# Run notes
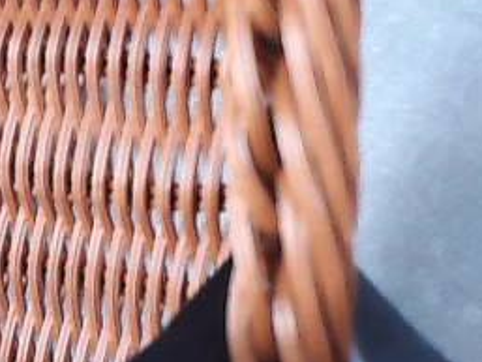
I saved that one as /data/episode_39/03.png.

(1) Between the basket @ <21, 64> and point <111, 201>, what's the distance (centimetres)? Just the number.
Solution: 4.1
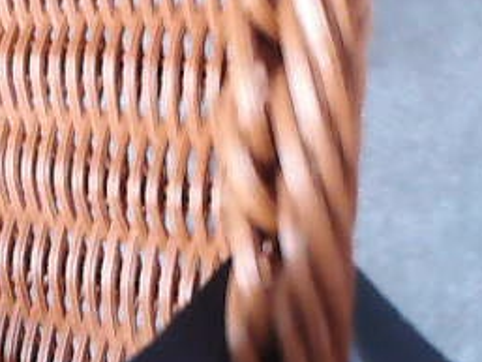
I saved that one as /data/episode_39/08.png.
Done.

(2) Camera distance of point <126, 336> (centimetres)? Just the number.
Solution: 18.6
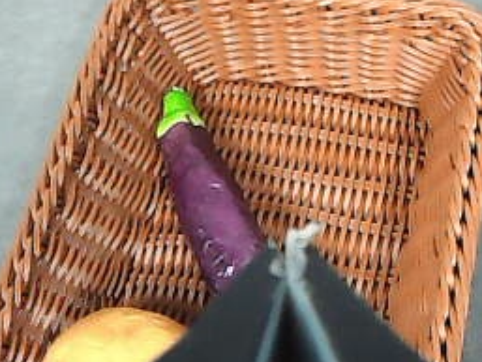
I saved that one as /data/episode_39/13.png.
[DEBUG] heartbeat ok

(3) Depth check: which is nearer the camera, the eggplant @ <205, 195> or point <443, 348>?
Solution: point <443, 348>
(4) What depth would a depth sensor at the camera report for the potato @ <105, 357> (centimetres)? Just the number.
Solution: 34.4
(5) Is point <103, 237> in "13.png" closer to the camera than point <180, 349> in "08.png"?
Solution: no
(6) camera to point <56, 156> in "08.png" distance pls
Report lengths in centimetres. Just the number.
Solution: 19.8
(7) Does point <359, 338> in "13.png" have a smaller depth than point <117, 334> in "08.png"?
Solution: yes
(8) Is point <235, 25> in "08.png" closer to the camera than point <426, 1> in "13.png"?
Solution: yes
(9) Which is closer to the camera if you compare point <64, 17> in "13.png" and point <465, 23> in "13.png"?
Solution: point <465, 23> in "13.png"
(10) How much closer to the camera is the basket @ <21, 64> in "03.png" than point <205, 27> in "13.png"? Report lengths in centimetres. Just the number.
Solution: 22.2
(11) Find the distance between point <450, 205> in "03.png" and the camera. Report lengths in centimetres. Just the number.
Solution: 52.6
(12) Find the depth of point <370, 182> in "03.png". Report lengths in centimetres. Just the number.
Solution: 54.3
